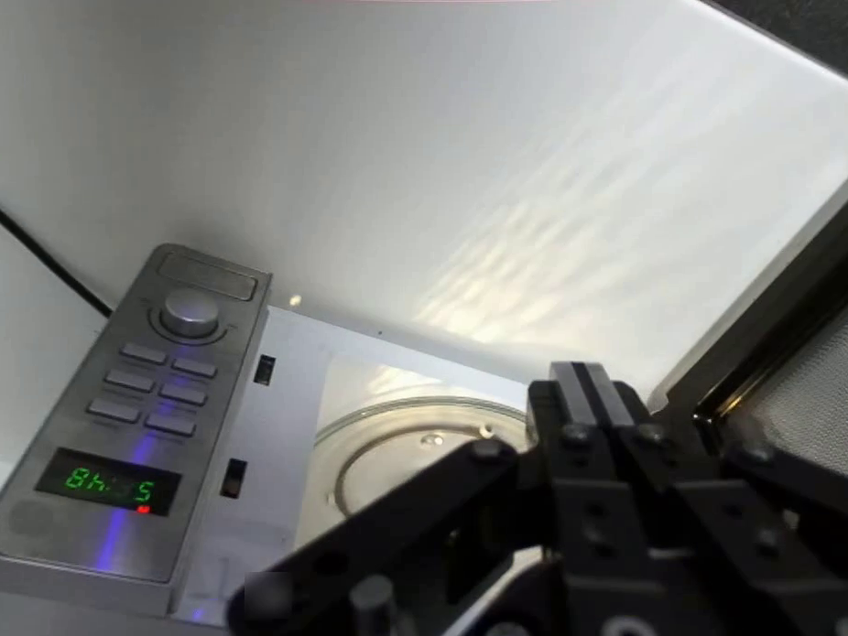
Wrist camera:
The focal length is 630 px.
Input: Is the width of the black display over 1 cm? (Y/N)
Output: Y
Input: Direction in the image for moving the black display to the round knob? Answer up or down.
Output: up
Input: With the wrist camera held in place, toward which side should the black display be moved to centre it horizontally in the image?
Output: right
